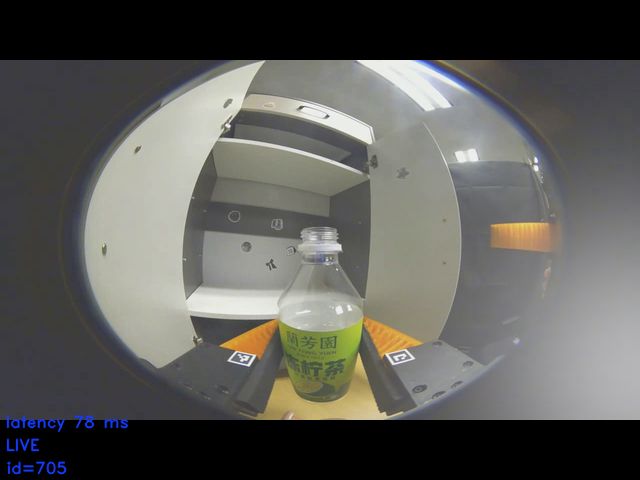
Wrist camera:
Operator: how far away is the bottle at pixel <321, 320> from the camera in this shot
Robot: 8.2 centimeters
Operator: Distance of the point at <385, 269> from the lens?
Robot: 38.5 centimeters
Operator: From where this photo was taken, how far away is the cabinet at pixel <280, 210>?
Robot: 59.4 centimeters
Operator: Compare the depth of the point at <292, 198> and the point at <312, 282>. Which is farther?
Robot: the point at <292, 198>
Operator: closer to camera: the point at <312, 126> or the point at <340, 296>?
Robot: the point at <340, 296>
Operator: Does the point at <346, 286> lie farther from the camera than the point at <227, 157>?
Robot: no
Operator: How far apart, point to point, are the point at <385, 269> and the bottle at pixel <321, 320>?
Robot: 35.0 centimeters
